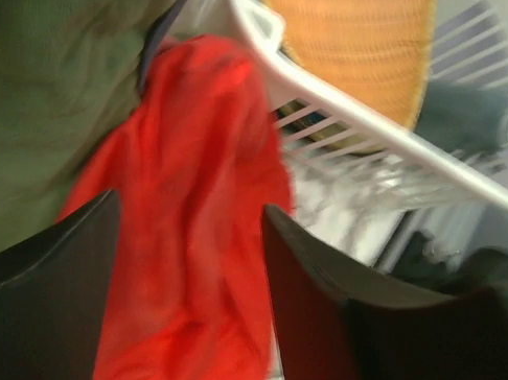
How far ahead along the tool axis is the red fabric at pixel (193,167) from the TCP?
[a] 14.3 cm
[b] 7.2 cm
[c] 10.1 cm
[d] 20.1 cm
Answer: [c] 10.1 cm
